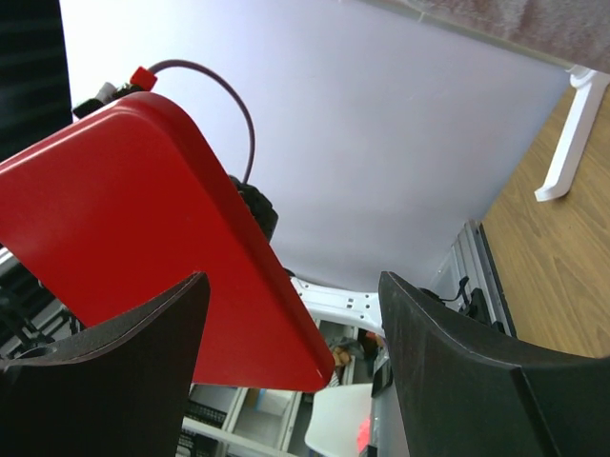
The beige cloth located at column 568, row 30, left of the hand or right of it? right
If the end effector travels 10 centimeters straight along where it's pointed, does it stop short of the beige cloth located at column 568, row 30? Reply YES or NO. YES
